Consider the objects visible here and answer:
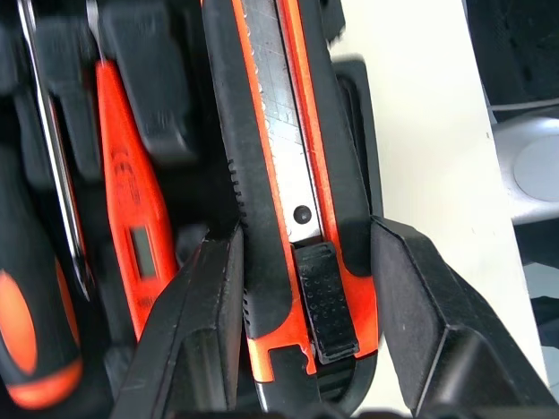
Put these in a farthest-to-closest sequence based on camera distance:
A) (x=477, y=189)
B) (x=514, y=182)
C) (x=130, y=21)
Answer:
1. (x=514, y=182)
2. (x=477, y=189)
3. (x=130, y=21)

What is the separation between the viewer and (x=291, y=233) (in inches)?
4.01

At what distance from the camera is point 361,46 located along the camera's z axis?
4.64 inches

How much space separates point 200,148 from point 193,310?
0.06 metres

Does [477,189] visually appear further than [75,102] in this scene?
Yes

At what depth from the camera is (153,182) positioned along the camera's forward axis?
0.10 m

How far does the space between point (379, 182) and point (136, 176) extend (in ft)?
0.23

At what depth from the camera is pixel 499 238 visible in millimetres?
132

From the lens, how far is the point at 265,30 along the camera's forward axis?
0.336 ft

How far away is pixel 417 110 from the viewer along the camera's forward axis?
0.12 meters

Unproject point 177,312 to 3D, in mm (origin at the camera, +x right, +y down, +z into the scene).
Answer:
(-19, 19, 65)

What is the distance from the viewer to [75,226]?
0.354 ft

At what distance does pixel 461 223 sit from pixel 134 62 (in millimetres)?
120

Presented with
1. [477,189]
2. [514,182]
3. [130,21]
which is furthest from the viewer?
[514,182]

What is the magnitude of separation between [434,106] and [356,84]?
0.122 ft

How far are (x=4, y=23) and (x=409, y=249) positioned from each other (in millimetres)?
127

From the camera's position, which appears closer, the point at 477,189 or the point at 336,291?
the point at 336,291

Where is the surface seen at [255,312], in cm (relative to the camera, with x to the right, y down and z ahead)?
(-0.7, 2.9, 9.9)

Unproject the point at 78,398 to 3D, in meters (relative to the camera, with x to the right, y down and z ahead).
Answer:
(-0.064, 0.061, 0.112)

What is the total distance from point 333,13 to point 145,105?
6.1 centimetres

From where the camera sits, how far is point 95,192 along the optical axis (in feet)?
0.36

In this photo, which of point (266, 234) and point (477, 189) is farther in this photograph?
point (477, 189)

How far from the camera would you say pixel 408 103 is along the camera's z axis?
0.12m
